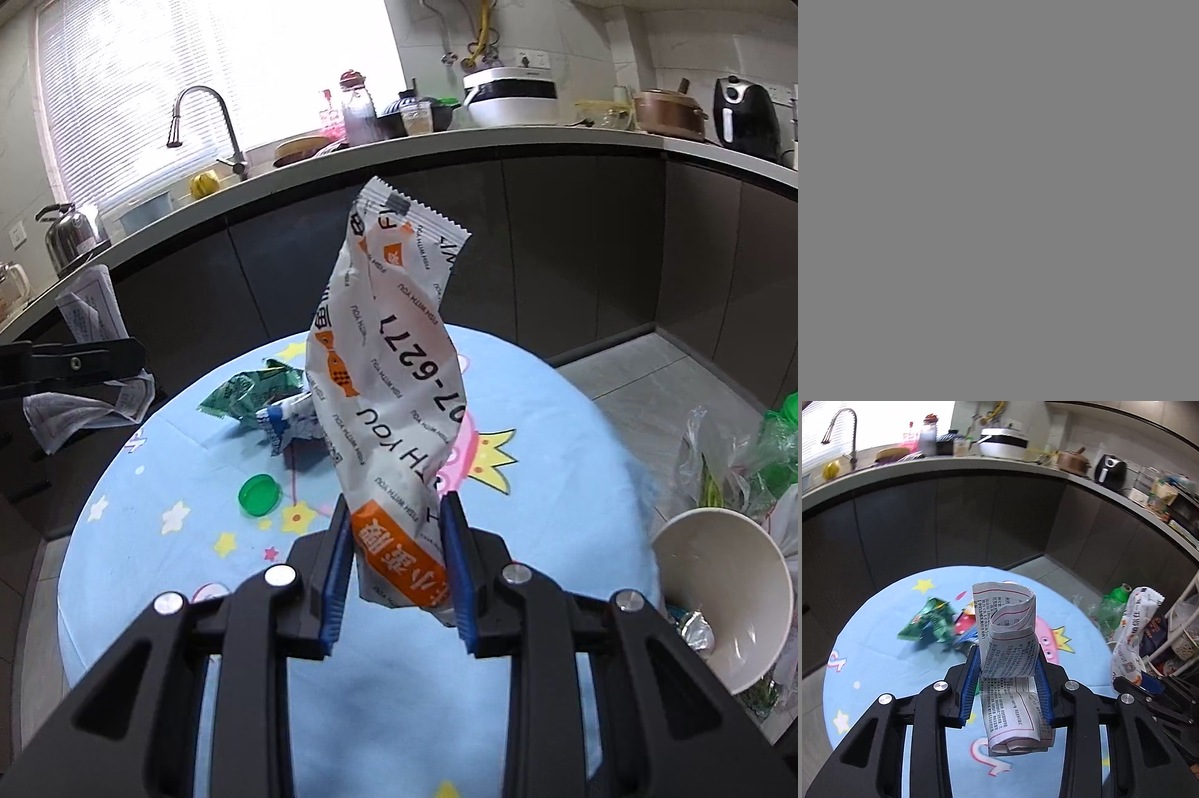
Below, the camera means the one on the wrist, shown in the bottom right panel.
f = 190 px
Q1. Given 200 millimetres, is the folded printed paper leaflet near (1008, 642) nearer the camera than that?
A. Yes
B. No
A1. A.

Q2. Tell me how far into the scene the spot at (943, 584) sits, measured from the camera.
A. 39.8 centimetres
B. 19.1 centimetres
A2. A.

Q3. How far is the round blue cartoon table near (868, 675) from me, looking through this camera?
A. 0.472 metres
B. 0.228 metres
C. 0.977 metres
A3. B.

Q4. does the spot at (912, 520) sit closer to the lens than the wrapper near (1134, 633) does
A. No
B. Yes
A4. A.

